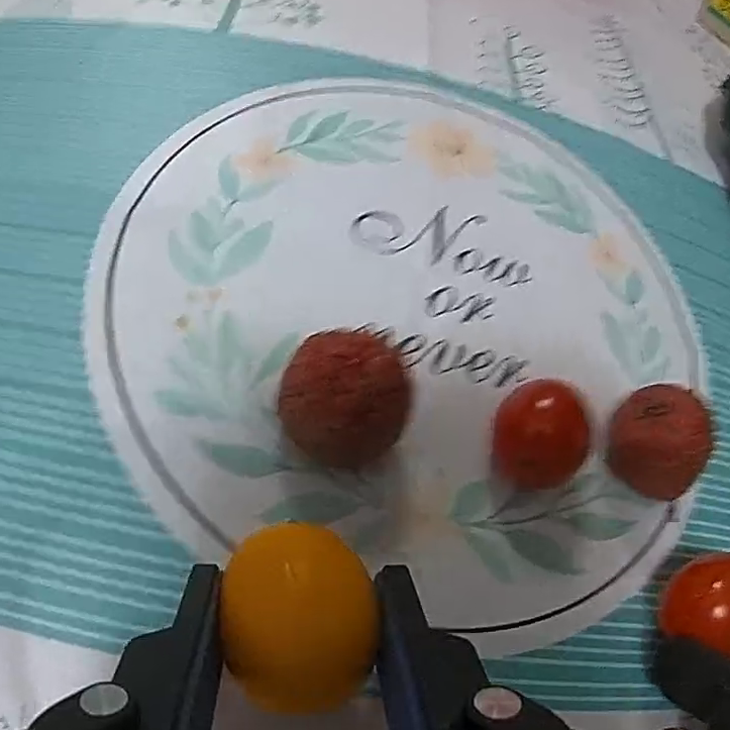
Imagine someone sliding the reddish rough fruit located at (661, 440) over to the dark brown fruit located at (344, 399). Right or left, in the image?
=> left
Which way must the dark brown fruit located at (344, 399) move to reach the small tomato located at (541, 434), left or right?
=> right
Could you work out how the orange fruit located at (298, 629) must move to reach the small tomato located at (541, 434), in terms of the camera's left/right, up/down and forward/back? (in inches)
=> right: 2.3, up: 1.3 and forward: 1.5
